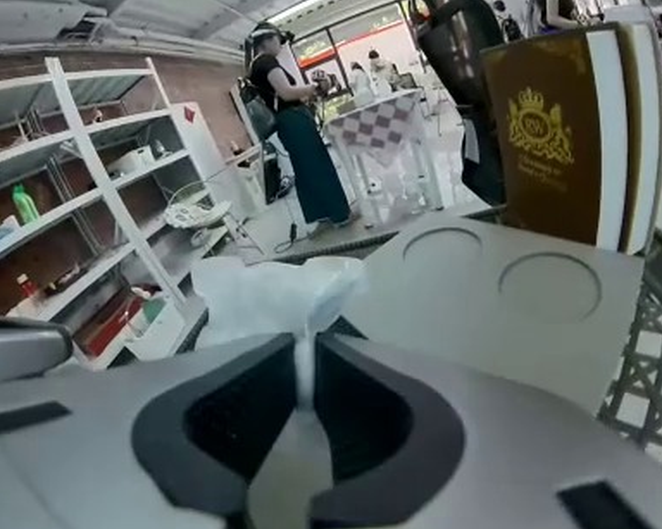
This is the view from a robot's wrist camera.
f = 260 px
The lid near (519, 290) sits 18.5 cm from the camera.
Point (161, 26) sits 213.7 cm from the camera.
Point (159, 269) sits 169.4 cm from the camera.
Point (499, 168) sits 76.0 cm from the camera.
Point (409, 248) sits 28.2 cm from the camera.
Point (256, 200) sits 312.8 cm from the camera.
